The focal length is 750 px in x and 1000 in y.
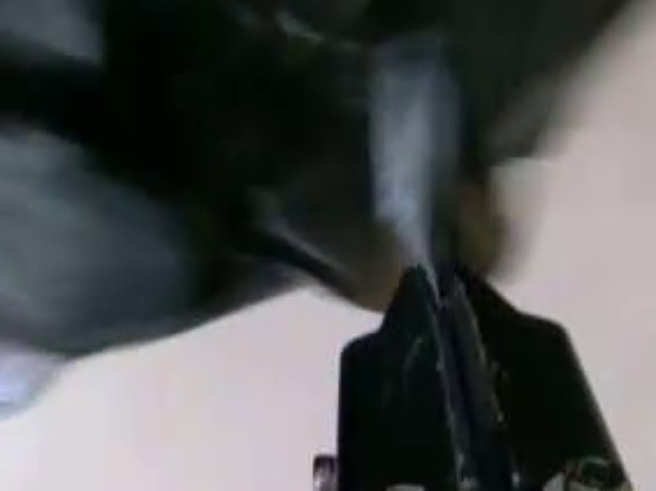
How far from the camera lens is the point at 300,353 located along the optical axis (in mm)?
479

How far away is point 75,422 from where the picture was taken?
0.473 m

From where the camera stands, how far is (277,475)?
0.554m

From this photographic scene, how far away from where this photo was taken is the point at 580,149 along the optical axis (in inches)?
17.06

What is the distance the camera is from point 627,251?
1.618ft

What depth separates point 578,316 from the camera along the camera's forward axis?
0.521m

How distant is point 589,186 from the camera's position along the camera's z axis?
0.451 metres

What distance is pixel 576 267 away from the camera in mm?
492

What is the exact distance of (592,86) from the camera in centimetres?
40.7
